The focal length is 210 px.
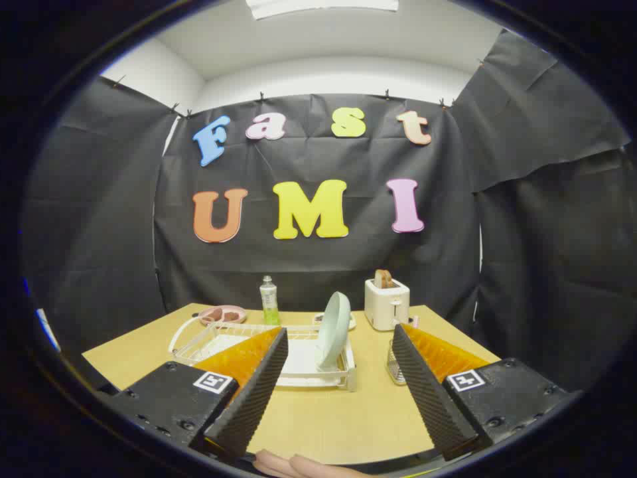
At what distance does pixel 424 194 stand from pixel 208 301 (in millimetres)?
1263

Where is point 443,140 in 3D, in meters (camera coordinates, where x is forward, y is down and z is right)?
(0.942, -0.662, 0.693)

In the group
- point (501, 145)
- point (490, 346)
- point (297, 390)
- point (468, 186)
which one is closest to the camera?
point (297, 390)

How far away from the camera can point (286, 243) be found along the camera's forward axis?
3.208 ft

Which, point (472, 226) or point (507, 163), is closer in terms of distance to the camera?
point (507, 163)

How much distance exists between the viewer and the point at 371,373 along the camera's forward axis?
39.5cm

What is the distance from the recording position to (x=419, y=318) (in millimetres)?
696

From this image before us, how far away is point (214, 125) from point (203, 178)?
41.1 cm

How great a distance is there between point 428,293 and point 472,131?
1.05 m

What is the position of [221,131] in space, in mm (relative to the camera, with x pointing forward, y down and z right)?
(988, -704, -576)

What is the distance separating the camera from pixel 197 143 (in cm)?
99.3

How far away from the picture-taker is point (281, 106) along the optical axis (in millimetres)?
997

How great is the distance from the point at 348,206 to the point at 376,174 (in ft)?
0.77

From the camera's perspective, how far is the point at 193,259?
3.176 feet

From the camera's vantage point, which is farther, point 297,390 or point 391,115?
point 391,115

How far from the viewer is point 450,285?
912mm

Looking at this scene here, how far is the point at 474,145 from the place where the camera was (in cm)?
80.7
